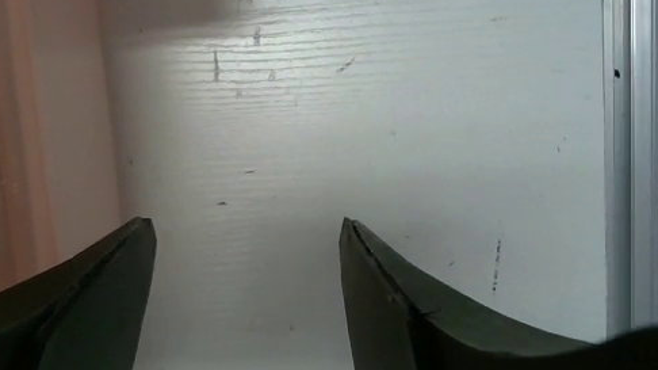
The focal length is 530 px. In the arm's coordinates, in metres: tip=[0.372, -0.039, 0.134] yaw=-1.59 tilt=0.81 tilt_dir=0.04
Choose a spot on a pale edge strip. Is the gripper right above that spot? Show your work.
Pale edge strip: at (645, 111)
Going straight down, the gripper lands at: (272, 188)
Offset right in the picture: about 0.187 m
Offset up in the picture: about 0.040 m
Picture right, in the arm's axes = (cos(yaw), sin(yaw)) = (cos(-1.59), sin(-1.59)) = (-0.019, -1.000)
Picture up, in the arm's axes = (-sin(yaw), cos(yaw)) = (1.000, -0.019)
Move = offset right * picture right + offset up * picture up = 0.187 * (-0.019, -1.000) + 0.040 * (1.000, -0.019) = (0.036, -0.188) m
Target = tip + move = (0.372, -0.039) + (0.036, -0.188) = (0.408, -0.227) m
Length of the move = sqrt(0.036^2 + (-0.188)^2) = 0.191 m
Lined up (within 0.02 m)? 0.191 >= 0.02, so no
